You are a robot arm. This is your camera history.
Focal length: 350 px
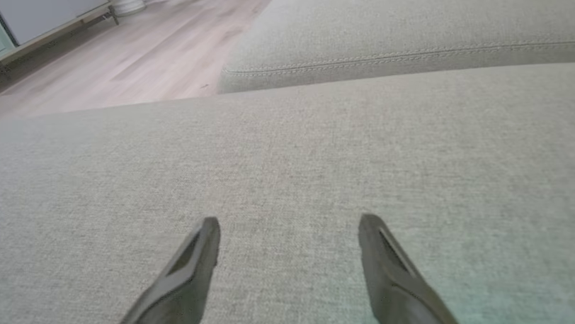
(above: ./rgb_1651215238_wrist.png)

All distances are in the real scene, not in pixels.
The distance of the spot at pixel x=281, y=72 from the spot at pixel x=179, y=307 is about 41cm.
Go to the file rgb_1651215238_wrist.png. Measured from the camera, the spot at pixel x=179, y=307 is 8cm away.
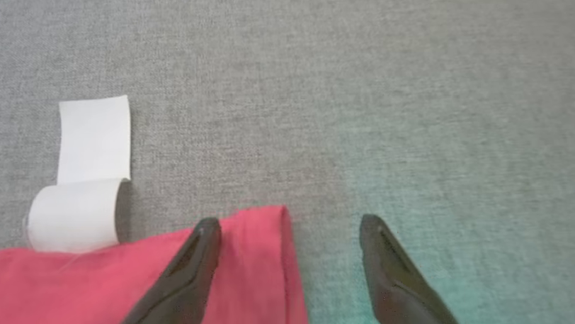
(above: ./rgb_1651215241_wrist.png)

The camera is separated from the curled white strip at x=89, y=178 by 12cm.
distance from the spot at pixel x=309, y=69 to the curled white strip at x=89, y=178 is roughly 9cm
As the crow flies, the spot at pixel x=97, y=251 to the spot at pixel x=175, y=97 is 6cm.
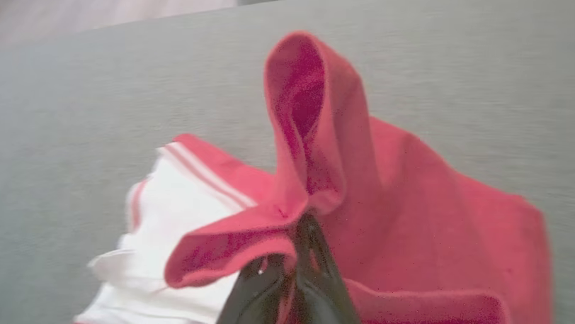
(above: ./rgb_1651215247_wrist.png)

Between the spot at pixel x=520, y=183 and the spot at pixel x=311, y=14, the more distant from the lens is the spot at pixel x=311, y=14.
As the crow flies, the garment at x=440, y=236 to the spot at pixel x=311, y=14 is 26cm.
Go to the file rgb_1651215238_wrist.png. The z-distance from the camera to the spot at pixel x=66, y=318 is 12cm.
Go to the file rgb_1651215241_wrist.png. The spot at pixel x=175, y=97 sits 14cm from the camera.
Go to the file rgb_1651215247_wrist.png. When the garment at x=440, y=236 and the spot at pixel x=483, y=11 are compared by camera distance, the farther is the spot at pixel x=483, y=11.
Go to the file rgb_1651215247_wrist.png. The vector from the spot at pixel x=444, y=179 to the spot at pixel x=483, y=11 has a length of 18cm.
